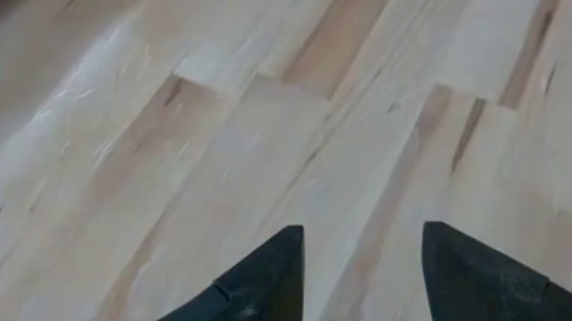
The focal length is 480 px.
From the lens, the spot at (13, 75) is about 27.6 cm away.
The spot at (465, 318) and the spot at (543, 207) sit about 15.5 cm from each other.
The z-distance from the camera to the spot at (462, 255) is 8.3 cm.
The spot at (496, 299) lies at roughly 6.8 cm from the camera.
